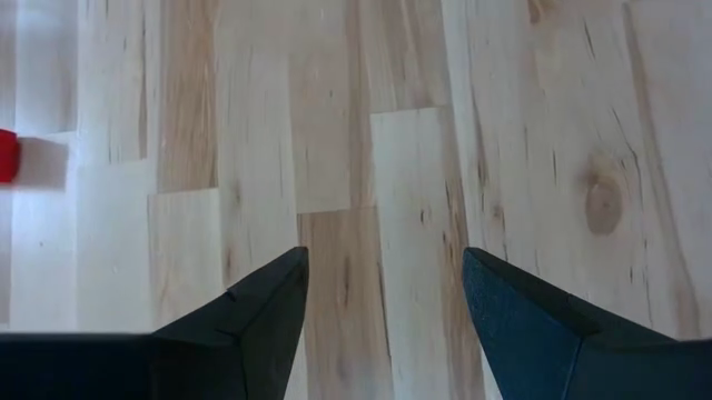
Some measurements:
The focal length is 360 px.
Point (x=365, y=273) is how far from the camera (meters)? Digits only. 0.179
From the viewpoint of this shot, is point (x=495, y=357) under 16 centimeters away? Yes.
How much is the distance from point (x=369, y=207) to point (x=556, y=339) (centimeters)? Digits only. 12.2
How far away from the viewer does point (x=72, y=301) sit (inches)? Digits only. 7.8
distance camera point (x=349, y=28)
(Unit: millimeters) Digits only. 193
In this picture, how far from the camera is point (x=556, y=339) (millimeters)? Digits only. 67
